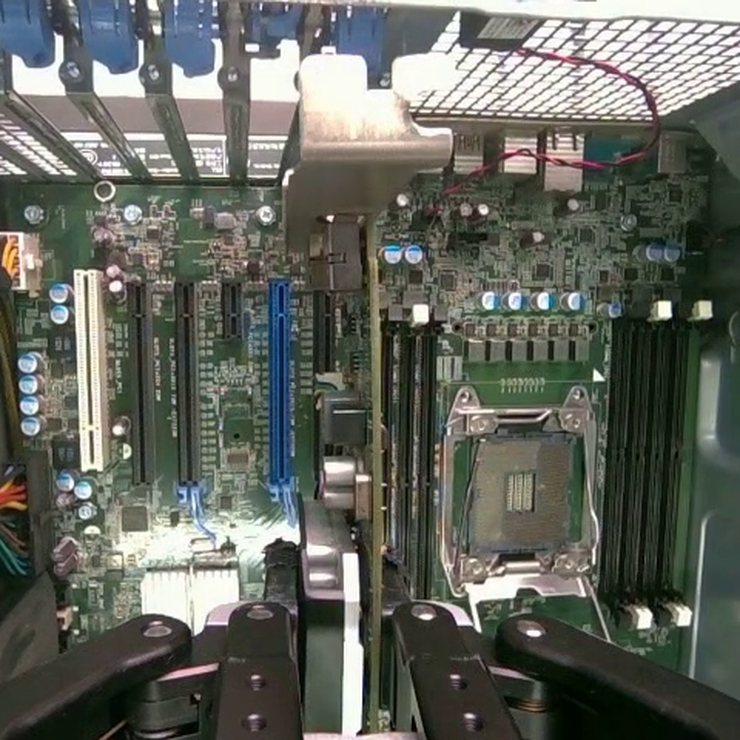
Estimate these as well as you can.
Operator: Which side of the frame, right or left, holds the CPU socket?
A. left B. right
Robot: B
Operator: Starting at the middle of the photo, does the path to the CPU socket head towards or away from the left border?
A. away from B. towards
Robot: A
